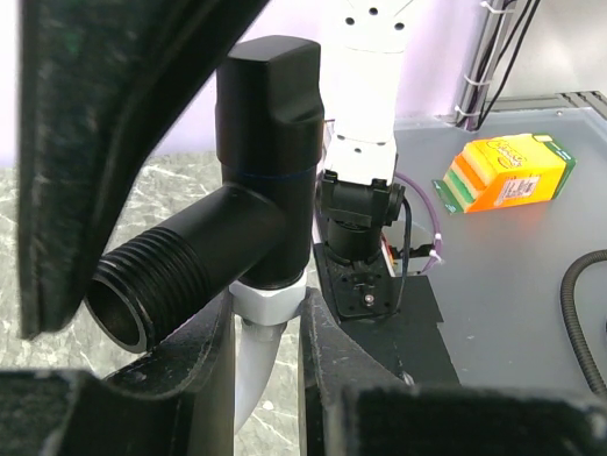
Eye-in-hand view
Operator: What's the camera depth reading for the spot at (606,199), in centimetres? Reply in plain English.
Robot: It's about 64.7 centimetres away.
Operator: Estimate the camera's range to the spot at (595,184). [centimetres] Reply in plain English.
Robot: It's roughly 67.0 centimetres from the lens.
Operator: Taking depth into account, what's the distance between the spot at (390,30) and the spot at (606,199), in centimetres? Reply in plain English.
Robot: About 49.2 centimetres, straight-line.
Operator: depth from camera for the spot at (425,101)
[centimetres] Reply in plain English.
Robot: 77.8 centimetres.
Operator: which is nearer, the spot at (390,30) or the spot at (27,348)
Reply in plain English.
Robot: the spot at (390,30)
